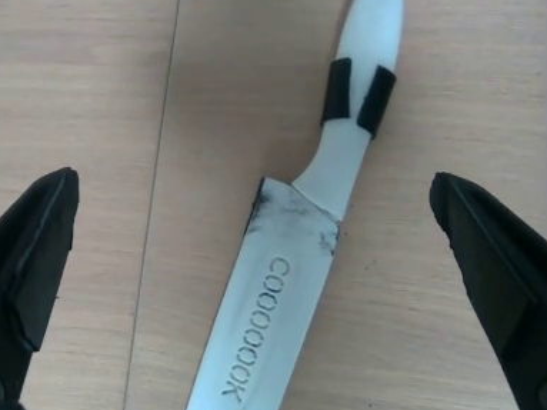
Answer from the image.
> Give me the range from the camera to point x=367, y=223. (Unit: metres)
0.216 m
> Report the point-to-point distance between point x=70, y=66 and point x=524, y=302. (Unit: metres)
0.240 m
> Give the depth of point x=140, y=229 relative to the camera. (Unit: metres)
0.224 m
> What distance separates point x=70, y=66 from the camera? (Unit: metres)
0.244 m
